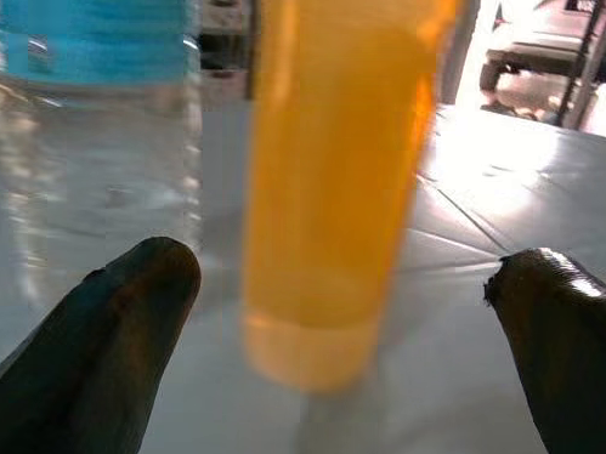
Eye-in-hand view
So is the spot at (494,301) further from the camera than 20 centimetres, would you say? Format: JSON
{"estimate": false}
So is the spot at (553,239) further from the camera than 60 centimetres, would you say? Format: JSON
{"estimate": false}
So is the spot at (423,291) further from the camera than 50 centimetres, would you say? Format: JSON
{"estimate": false}
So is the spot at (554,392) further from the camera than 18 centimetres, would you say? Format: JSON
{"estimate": false}
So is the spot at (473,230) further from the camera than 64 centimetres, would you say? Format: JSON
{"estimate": false}
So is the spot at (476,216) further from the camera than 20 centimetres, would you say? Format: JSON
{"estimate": true}
